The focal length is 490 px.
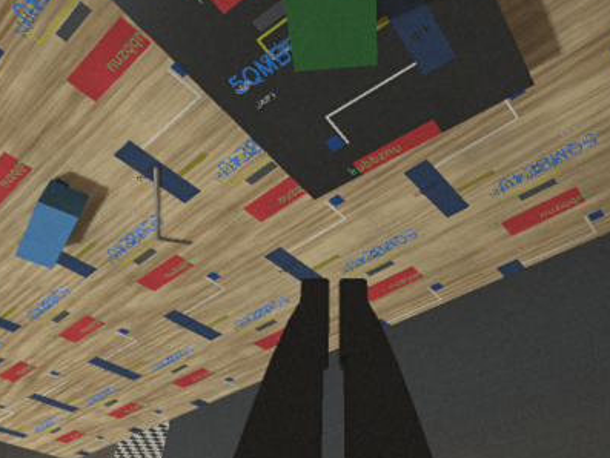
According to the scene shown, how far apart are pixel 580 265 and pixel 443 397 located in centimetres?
24.8

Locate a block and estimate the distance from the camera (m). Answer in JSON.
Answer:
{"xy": [331, 8], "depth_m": 0.222}

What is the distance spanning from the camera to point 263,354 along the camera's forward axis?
1.937ft

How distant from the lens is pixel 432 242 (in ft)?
1.420

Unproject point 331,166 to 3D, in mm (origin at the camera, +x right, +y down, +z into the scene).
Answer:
(19, -44, 345)

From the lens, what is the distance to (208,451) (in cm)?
93.1

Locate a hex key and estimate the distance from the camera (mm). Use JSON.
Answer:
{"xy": [155, 214], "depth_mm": 415}

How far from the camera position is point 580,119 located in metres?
0.333

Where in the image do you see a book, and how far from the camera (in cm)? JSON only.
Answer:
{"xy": [248, 51], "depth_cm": 28.4}

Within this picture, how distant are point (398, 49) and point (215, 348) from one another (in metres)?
0.421

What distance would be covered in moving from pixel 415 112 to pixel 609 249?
0.431 metres

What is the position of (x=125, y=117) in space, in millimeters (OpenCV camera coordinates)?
(-126, -79, 348)

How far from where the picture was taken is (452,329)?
692 mm

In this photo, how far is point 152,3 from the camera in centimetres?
26.7

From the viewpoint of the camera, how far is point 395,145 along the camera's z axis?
0.329 metres

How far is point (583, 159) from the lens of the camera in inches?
14.10
